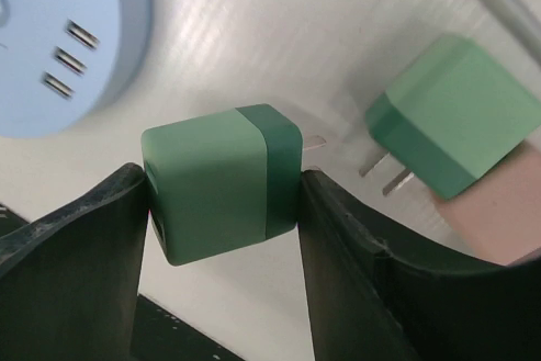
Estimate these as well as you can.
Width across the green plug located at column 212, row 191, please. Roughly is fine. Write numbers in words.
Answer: forty-seven millimetres
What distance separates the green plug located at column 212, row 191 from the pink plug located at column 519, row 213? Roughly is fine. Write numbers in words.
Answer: one hundred ten millimetres
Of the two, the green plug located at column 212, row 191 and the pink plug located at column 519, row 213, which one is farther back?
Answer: the pink plug
